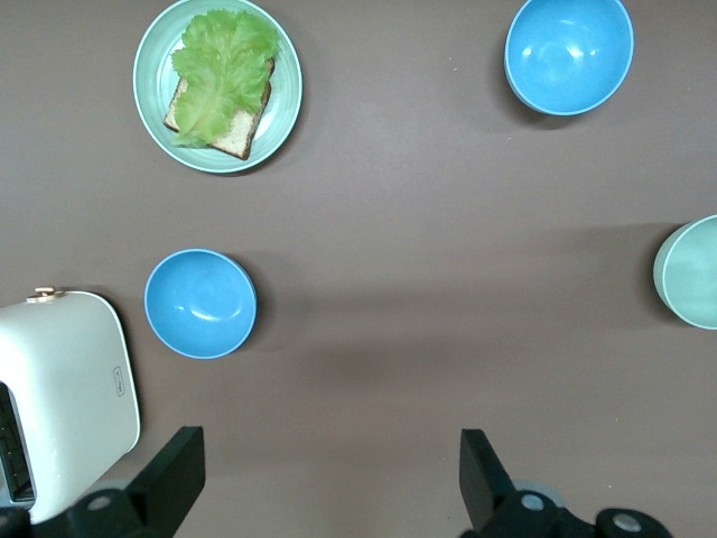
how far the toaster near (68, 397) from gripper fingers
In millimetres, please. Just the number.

426

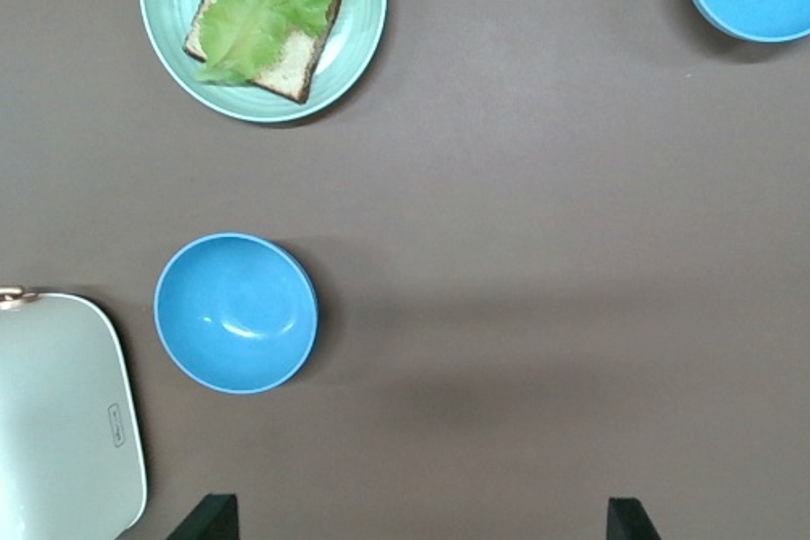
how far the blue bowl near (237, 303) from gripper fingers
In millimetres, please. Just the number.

429

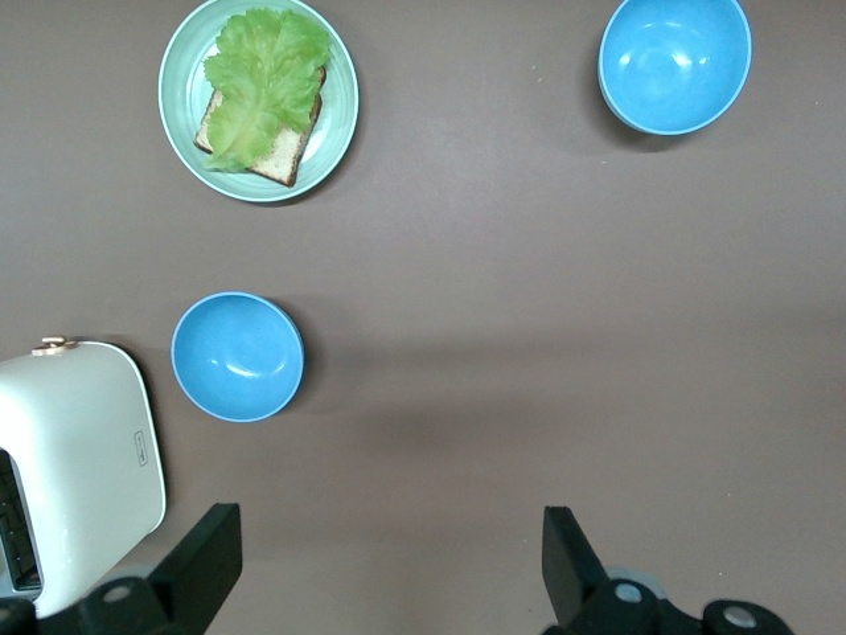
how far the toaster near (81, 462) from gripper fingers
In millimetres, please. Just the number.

424

